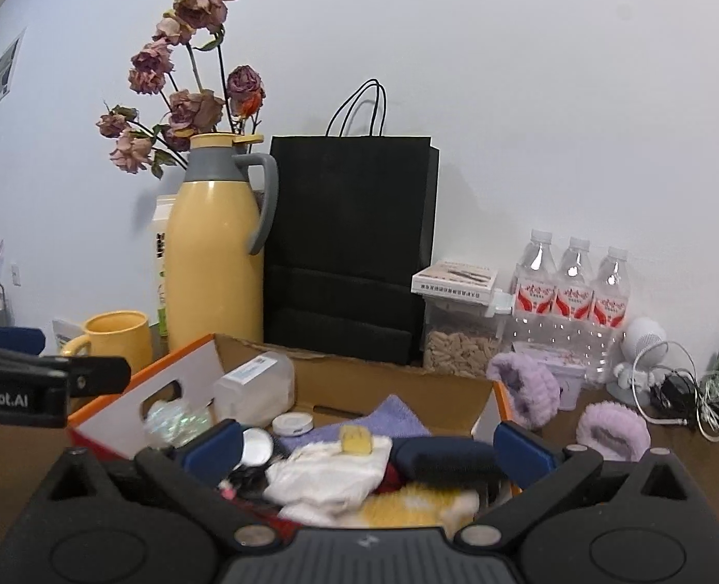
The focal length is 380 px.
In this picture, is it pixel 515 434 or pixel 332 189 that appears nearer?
pixel 515 434

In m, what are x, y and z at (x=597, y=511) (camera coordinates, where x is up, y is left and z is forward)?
(-0.039, -0.043, 0.051)

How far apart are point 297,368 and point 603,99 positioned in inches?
23.69

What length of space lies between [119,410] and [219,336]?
16.6cm

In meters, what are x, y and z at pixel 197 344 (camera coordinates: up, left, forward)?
(-0.055, 0.179, 0.396)

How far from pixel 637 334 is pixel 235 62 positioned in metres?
0.86

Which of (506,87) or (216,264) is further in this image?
(506,87)

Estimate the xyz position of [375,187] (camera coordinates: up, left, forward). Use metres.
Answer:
(0.141, -0.021, 0.505)

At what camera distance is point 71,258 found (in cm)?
93.4

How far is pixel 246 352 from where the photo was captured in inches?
16.51

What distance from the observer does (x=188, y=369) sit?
1.229 feet

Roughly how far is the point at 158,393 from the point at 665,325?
0.72 m

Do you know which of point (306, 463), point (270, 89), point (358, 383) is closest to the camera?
point (306, 463)

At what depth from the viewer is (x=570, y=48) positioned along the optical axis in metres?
0.46

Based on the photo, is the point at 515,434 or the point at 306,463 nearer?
the point at 515,434

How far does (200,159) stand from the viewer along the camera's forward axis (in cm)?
43.9

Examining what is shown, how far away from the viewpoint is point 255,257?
18.81 inches

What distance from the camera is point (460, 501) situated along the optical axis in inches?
8.57

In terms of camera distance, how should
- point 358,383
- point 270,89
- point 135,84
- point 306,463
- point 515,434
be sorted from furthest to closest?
point 270,89
point 135,84
point 358,383
point 306,463
point 515,434

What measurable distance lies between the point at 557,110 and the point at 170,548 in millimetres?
649

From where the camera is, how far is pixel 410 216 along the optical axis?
0.49 m

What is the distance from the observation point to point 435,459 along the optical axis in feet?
0.71

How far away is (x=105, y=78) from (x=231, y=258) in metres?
0.85
